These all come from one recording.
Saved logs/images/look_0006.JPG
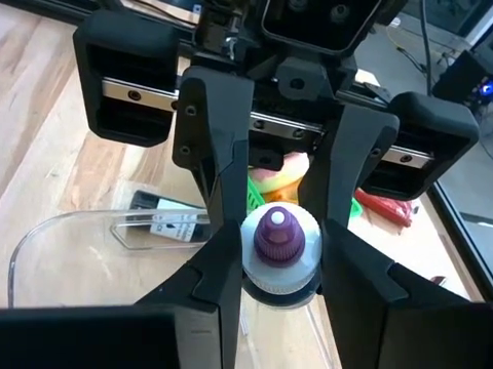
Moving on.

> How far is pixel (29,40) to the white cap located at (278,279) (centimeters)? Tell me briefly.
About 50.0 cm, straight-line.
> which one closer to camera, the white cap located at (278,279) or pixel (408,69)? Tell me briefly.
That would be the white cap located at (278,279).
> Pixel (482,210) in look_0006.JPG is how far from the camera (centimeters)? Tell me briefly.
Around 217.9 cm.
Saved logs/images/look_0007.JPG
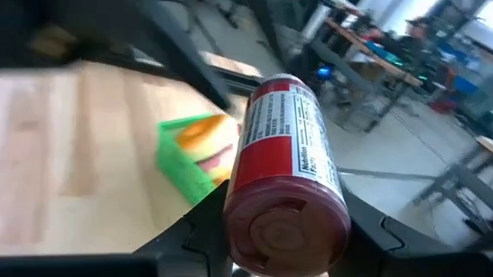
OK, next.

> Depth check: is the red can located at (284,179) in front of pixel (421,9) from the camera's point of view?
yes
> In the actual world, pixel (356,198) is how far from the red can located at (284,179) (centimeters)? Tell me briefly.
They're about 2.8 cm apart.
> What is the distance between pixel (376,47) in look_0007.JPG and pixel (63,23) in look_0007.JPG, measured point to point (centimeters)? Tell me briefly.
roughly 361.5 cm
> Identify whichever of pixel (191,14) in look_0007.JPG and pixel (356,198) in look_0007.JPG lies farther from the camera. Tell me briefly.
I'd go with pixel (191,14) in look_0007.JPG.
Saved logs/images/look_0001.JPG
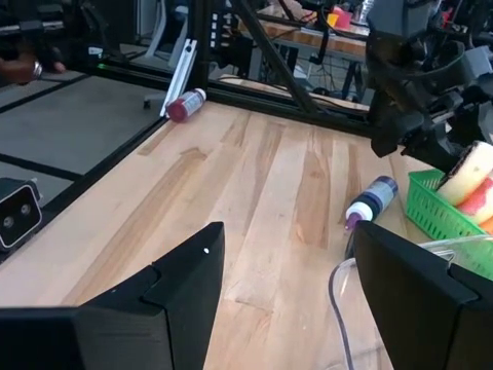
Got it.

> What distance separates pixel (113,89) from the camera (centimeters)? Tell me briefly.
It's 283.6 cm away.
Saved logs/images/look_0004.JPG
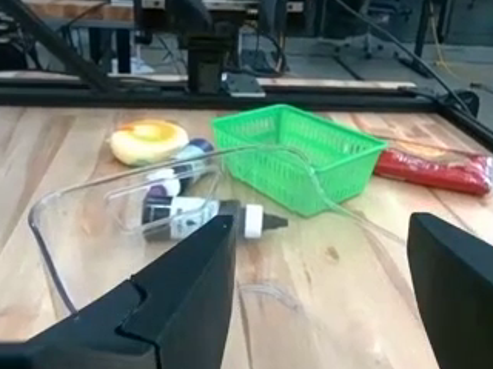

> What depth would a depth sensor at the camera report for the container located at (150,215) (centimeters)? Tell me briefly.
About 41.3 cm.
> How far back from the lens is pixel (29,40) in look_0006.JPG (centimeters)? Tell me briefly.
It's about 43.9 cm away.
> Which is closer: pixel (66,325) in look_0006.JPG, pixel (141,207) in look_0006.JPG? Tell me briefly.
It's pixel (66,325) in look_0006.JPG.
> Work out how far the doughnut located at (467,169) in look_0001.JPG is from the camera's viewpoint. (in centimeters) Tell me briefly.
It's about 33.9 cm away.
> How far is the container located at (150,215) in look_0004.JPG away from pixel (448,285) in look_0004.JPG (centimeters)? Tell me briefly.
Close to 34.8 cm.
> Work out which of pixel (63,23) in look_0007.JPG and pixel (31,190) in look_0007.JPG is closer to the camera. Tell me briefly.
That would be pixel (63,23) in look_0007.JPG.
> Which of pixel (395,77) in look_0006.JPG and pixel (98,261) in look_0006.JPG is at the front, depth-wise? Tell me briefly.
That's pixel (98,261) in look_0006.JPG.
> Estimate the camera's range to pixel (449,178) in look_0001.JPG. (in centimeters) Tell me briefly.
It's roughly 35.0 cm from the lens.
